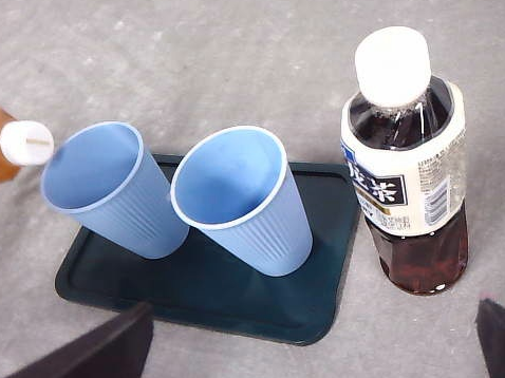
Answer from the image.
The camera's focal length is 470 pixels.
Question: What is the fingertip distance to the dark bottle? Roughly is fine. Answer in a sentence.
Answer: The dark bottle sits 5 inches from the gripper's fingertips.

